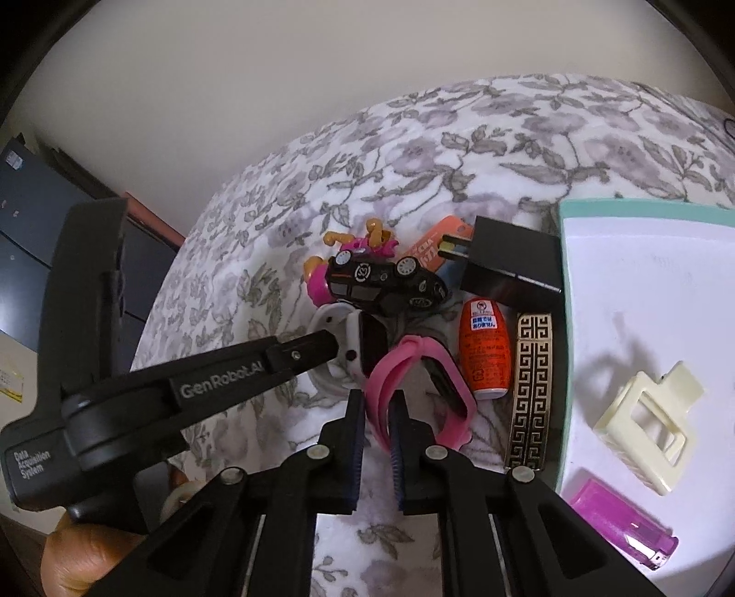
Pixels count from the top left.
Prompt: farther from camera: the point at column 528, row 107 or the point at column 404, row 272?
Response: the point at column 528, row 107

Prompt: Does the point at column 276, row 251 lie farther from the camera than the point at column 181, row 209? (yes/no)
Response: no

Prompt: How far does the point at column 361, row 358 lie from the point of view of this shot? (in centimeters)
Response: 13.3 centimetres

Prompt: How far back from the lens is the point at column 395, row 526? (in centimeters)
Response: 13.0 centimetres

